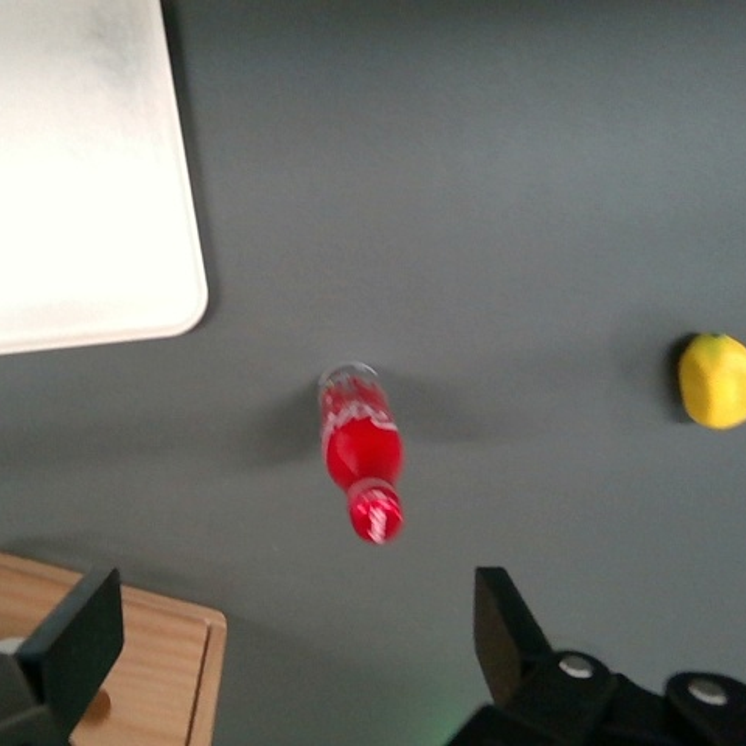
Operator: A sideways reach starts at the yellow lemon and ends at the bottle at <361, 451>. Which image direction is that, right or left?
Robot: left
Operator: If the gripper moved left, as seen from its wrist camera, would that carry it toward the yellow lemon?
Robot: no
